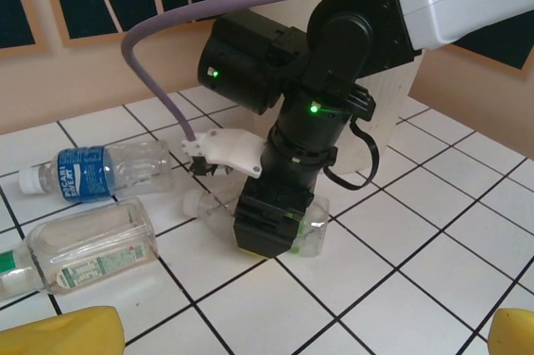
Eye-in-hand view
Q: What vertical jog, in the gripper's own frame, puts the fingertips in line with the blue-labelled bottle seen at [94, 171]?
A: down 9.2 centimetres
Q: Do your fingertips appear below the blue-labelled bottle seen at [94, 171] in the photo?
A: yes
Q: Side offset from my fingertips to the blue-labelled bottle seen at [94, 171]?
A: left 23.2 centimetres
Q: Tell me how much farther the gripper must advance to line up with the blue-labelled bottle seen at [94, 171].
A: around 30.8 centimetres
